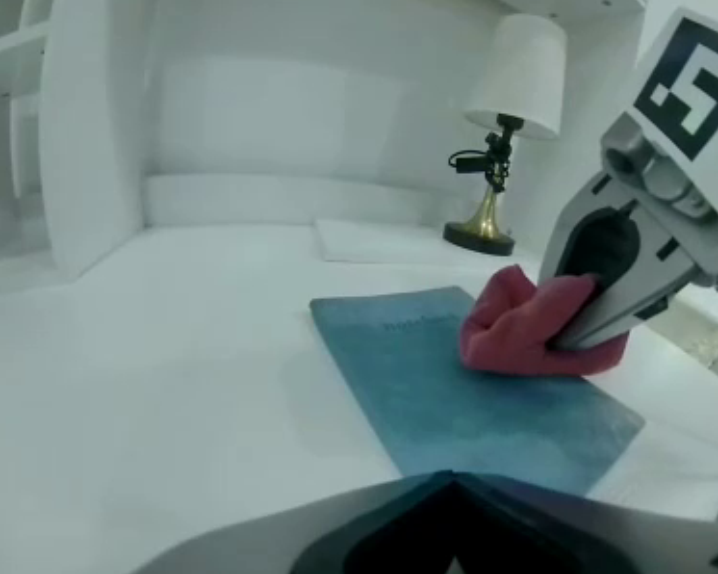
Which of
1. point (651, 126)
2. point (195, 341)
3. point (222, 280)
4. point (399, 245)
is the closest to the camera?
point (651, 126)

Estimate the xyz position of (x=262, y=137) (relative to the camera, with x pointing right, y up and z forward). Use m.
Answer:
(-0.171, 0.251, 0.493)

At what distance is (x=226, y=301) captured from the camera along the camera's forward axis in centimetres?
25.1

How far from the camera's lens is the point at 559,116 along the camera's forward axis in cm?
35.4

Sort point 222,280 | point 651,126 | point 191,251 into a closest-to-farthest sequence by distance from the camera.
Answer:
point 651,126 → point 222,280 → point 191,251

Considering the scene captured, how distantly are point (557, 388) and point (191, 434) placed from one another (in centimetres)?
21.1

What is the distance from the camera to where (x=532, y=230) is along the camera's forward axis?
0.532 metres

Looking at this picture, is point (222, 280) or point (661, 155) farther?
point (222, 280)

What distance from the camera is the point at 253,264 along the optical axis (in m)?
0.333

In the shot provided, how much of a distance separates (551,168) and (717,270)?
518 mm

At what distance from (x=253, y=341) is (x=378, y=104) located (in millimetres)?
485

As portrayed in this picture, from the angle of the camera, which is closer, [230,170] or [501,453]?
[501,453]

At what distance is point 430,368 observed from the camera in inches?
6.67

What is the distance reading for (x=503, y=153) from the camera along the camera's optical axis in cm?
42.3

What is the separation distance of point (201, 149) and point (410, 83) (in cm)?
37.9

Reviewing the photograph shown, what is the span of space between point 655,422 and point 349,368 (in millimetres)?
218

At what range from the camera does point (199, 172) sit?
492 mm

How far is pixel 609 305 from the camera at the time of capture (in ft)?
0.383

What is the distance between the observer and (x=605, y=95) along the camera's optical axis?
1.108 ft

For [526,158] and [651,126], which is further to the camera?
[526,158]

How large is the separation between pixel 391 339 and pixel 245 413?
102 mm

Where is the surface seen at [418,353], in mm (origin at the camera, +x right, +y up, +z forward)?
(38, -44, 185)

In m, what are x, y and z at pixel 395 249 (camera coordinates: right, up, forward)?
(0.049, 0.053, 0.407)
